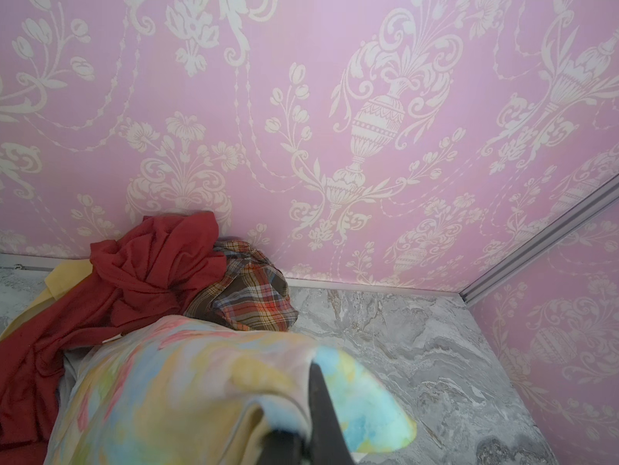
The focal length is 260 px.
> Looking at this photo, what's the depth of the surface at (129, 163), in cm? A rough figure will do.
Approximately 40 cm.
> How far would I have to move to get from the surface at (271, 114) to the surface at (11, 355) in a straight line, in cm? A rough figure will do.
Somewhere around 43 cm.
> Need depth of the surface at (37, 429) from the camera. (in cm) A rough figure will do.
Estimated at 32 cm.
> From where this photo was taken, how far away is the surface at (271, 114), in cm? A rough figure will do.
About 38 cm.
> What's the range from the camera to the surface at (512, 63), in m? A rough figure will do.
0.38 m.
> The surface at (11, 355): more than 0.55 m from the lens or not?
No.
